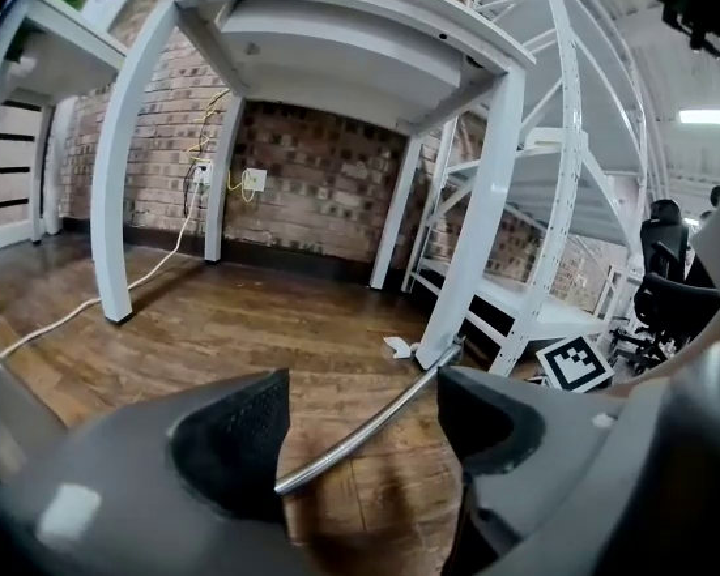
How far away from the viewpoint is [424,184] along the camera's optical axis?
81.2cm

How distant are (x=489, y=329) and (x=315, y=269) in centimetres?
70.0

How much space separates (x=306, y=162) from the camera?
2.318ft

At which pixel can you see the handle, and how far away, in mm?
(369, 426), 212 mm

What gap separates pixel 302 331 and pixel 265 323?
3.74 inches

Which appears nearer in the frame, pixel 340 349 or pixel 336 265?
pixel 340 349

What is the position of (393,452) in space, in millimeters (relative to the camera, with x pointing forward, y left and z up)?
(240, -47, -240)

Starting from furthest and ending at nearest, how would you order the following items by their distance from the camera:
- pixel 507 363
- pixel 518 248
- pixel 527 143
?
pixel 518 248 → pixel 527 143 → pixel 507 363

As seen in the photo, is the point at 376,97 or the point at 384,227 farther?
the point at 384,227

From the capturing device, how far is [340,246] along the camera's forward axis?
860 mm

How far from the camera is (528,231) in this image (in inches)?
39.47

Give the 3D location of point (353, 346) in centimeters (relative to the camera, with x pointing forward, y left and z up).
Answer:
(46.9, 1.6, -14.3)

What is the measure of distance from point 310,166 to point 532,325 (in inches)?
35.56

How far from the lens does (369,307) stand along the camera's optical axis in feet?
2.315

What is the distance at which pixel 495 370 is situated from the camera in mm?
393

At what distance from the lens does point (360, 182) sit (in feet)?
2.535

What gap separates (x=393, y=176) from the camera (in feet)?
2.575

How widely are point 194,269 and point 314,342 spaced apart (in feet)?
1.899
